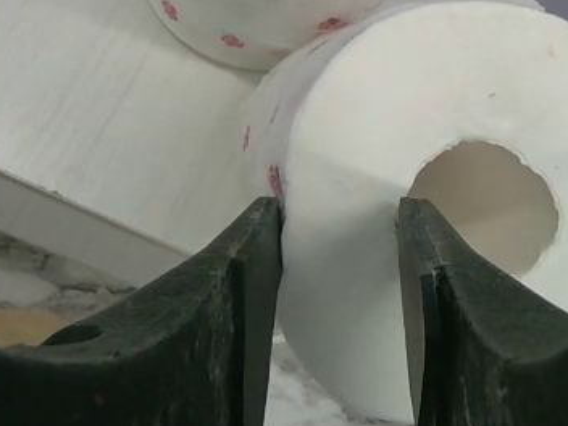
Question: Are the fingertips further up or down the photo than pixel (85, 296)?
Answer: Up.

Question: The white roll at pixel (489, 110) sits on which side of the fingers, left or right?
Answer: Right.

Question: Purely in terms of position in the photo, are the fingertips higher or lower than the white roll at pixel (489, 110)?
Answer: Lower.

